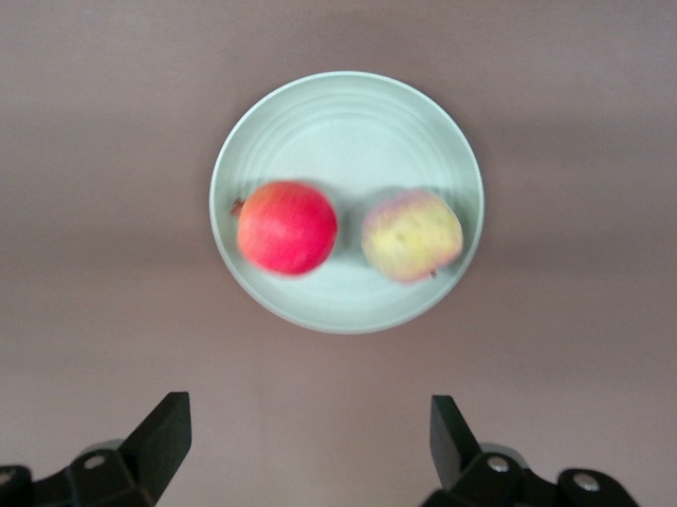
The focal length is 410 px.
Please report the distance between the lens and the plate at 349,117. In cm, please.
33.4
how far away is the spot at pixel 357,344 from the camera in this shot
In cm, please.
42.4
How far off is the spot at pixel 552,104 from whoever took this picture, in cm?
32.5
Work out how far the spot at pixel 447,249 is from the camera's viewpoint. In cm, please.
31.0
Tell me if the spot at pixel 287,18 is beyond 10 centimetres from the camera.
Yep.
What's the distance from my viewpoint to the spot at pixel 60,405, in cm?
47.9
Checking: how far is the spot at pixel 287,18 from the spot at pixel 357,344, in cm?
30.2
